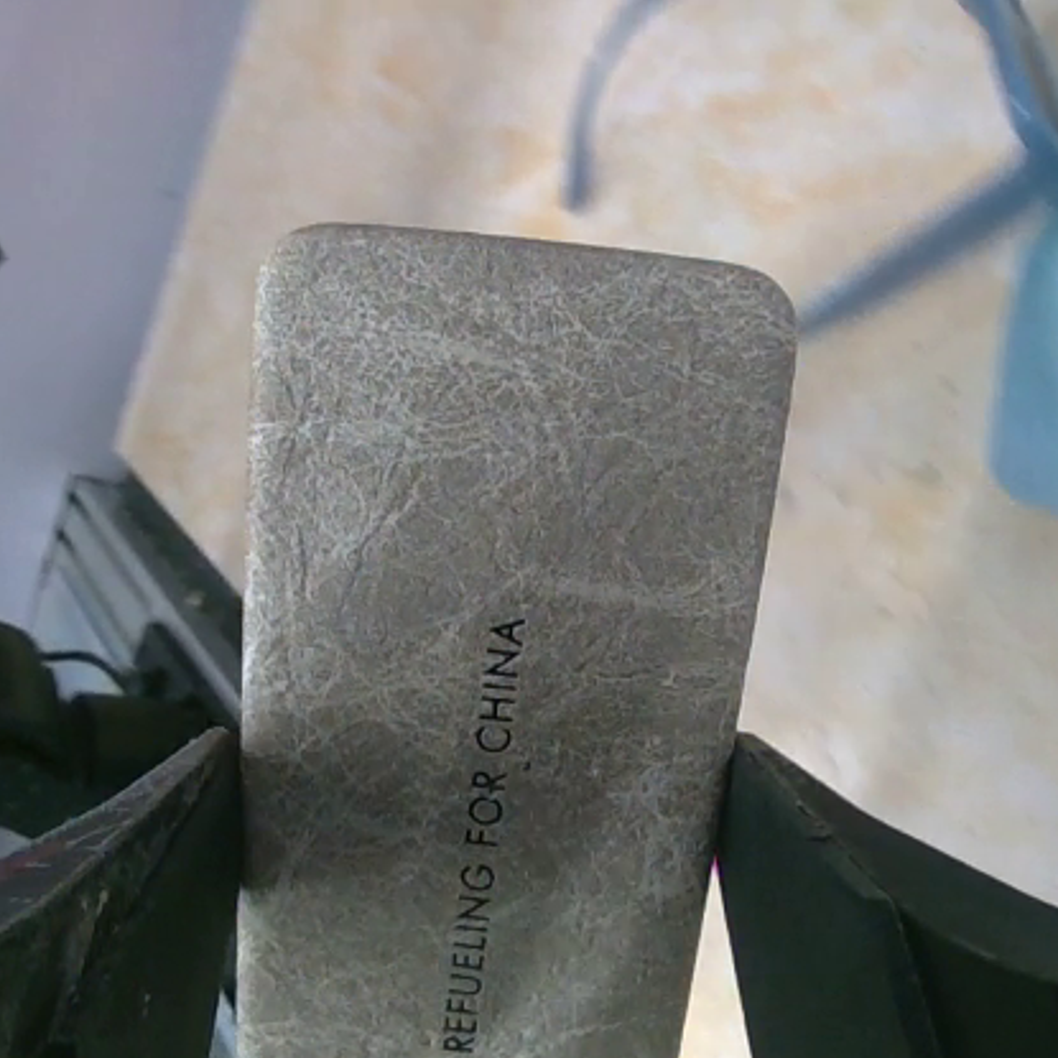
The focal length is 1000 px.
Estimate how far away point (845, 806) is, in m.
0.111
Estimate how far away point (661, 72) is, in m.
0.344
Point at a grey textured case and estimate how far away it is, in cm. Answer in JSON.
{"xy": [516, 439], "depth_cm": 11.5}
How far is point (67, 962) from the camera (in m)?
0.077
